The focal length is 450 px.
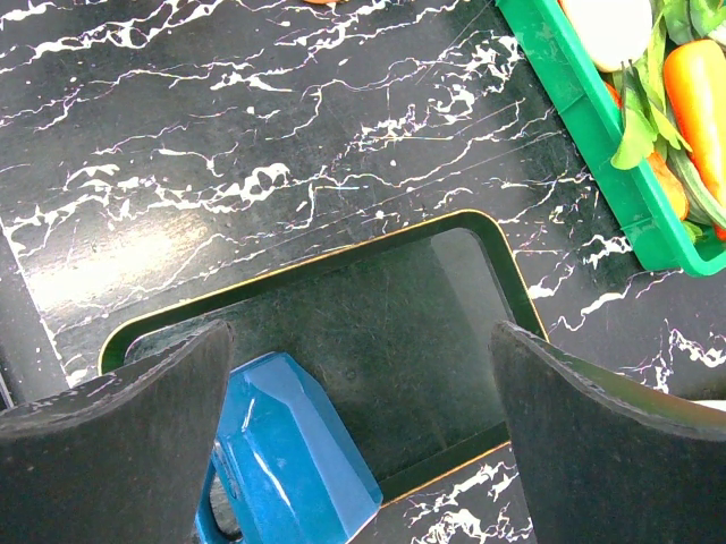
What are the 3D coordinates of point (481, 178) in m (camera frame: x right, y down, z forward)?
(0.103, -0.089, 0.400)

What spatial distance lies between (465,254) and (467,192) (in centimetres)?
5.9

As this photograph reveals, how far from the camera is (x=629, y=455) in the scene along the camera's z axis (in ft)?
0.23

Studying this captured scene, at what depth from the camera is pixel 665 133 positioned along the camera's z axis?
14.38 inches

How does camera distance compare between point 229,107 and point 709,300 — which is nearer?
point 229,107

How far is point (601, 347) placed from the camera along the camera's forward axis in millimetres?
395

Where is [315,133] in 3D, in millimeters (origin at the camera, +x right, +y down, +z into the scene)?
(-43, -121, 373)

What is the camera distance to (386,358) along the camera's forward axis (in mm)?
347

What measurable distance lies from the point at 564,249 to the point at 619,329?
0.09m

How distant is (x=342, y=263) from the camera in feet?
1.14

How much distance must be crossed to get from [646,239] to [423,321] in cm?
22.2

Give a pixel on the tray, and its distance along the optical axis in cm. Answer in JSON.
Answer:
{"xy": [376, 306], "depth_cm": 35.3}

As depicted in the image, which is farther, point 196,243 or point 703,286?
point 703,286

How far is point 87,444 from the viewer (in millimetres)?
72

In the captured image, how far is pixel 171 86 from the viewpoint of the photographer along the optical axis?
0.35 meters

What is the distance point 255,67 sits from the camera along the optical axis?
37.2 cm

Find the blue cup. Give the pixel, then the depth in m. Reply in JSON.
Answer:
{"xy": [289, 452], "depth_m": 0.246}

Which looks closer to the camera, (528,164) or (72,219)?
(72,219)

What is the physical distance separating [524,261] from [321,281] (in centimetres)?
18.2
